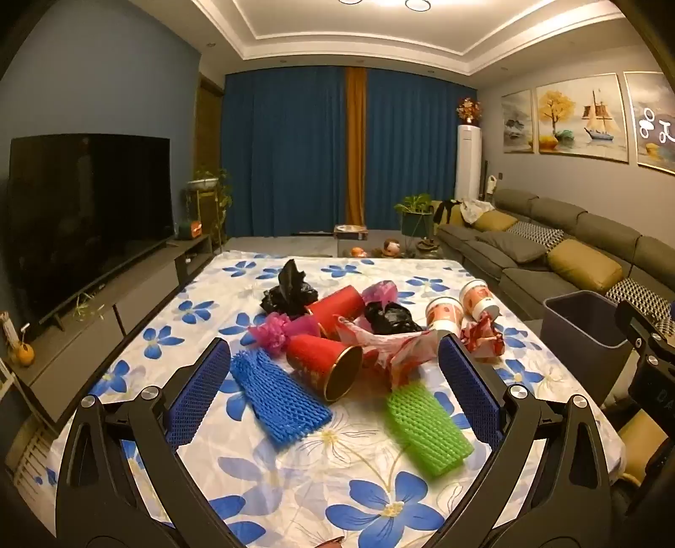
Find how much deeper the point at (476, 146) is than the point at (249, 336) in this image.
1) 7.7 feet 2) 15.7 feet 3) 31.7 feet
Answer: 1
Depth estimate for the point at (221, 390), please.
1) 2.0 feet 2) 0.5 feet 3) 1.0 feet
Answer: 3
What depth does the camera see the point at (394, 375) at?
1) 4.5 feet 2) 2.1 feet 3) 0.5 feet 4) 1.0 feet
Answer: 4
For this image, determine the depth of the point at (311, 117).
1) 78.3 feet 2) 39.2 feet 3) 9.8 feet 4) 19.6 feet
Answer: 3
